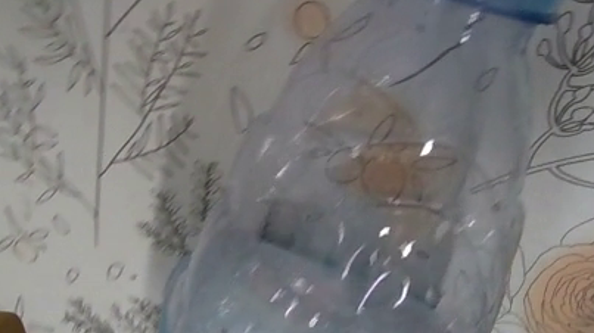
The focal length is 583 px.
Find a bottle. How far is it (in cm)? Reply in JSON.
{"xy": [350, 221], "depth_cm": 12.4}
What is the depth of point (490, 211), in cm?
13.3
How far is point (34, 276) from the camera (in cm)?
18.0
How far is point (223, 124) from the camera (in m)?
0.146
